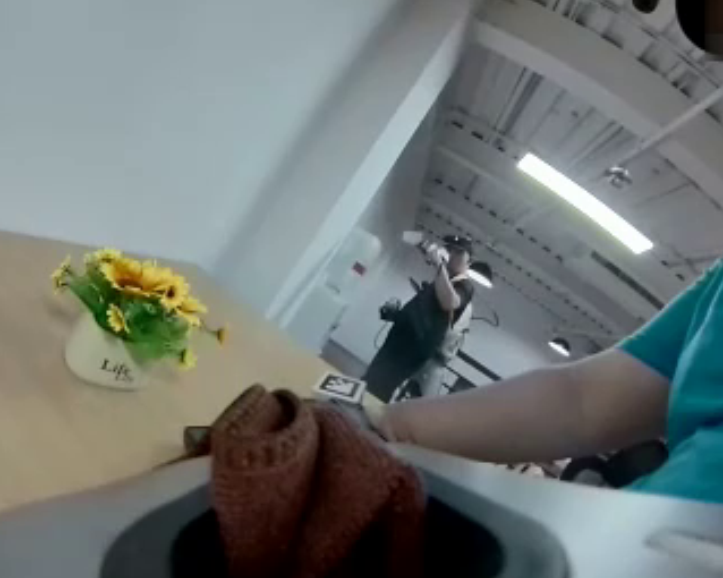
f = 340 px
How far away does the surface at (211, 48) sit from the point where this was shot? In centimeters, please.
68.6

How far away does the surface at (298, 352) sit from the point where this was shot? In centimeters, please.
103.0

How far away does the surface at (370, 146) sit from the point where this was shot? In centimeters, please.
144.9

